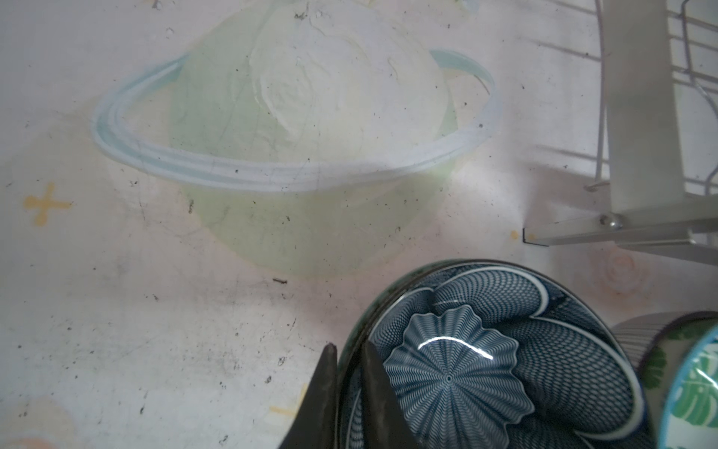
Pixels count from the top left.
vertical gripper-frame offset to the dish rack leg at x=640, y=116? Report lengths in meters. up by 0.072 metres
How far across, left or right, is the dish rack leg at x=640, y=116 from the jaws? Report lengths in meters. right by 0.159 metres
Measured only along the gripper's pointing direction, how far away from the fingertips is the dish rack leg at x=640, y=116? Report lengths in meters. ~0.081 metres
